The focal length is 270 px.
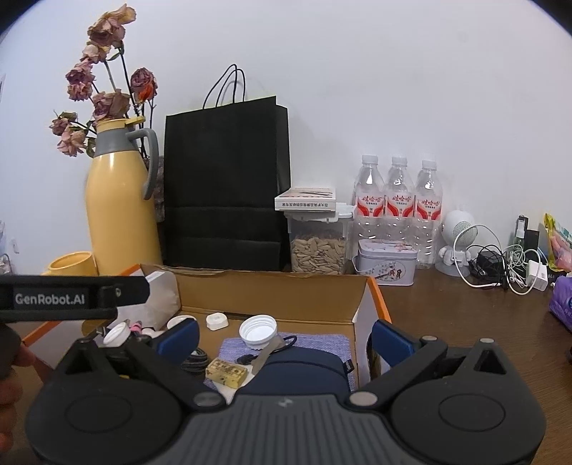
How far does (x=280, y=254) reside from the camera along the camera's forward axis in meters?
0.49

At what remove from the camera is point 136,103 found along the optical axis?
39.1 centimetres

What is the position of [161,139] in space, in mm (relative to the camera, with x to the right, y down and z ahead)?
(-313, -297, 566)

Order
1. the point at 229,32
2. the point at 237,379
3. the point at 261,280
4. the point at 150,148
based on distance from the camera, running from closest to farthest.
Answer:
1. the point at 237,379
2. the point at 261,280
3. the point at 150,148
4. the point at 229,32

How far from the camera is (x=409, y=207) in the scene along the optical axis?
18.72 inches

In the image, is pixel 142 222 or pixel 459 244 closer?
pixel 142 222

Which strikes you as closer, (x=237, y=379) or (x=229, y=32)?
(x=237, y=379)

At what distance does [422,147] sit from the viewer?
0.47m

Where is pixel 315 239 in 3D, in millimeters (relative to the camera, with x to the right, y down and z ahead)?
(49, -33, 455)

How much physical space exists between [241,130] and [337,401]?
47.1 centimetres

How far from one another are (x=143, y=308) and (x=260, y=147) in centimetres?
32.1

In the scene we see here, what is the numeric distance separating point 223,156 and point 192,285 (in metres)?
0.25

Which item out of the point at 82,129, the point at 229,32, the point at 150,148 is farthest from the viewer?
the point at 229,32

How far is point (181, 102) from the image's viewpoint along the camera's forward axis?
537mm

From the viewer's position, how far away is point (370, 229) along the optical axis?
1.651 ft

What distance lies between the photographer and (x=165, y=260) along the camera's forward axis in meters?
0.56

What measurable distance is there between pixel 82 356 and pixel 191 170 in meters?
0.48

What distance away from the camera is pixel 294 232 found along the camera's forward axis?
1.519ft

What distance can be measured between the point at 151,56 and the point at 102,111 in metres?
0.30

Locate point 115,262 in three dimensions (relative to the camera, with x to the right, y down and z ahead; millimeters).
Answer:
(-300, 8, 398)

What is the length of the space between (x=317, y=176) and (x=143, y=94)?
0.38 meters

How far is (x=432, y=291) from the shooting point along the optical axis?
414mm

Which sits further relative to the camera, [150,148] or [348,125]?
[348,125]
